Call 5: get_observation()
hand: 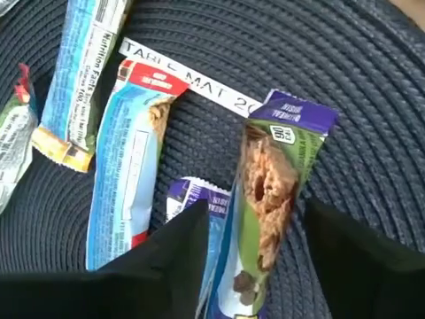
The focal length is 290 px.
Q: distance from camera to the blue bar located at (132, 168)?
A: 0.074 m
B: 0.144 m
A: B
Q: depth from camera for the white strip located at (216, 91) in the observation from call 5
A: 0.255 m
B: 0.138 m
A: B
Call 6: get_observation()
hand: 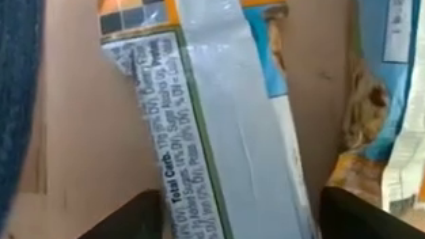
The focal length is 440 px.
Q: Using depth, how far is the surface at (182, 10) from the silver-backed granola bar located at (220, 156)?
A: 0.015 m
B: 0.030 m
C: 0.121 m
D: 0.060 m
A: B
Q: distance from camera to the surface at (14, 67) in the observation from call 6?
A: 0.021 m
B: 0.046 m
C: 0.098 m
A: C
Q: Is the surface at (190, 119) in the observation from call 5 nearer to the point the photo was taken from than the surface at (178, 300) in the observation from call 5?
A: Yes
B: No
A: B
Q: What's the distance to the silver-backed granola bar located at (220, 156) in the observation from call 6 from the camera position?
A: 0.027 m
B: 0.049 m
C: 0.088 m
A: C
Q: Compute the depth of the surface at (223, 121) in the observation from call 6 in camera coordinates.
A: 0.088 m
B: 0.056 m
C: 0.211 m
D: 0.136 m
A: A
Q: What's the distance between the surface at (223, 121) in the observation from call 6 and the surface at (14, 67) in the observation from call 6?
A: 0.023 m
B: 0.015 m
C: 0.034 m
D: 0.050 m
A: D
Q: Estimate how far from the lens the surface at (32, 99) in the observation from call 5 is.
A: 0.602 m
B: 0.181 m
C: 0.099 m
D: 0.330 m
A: B
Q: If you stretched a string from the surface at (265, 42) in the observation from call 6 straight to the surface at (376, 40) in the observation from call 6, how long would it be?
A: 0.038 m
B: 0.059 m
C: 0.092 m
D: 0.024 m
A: D
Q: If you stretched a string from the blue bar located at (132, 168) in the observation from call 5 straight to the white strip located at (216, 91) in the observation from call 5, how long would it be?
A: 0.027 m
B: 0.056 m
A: B
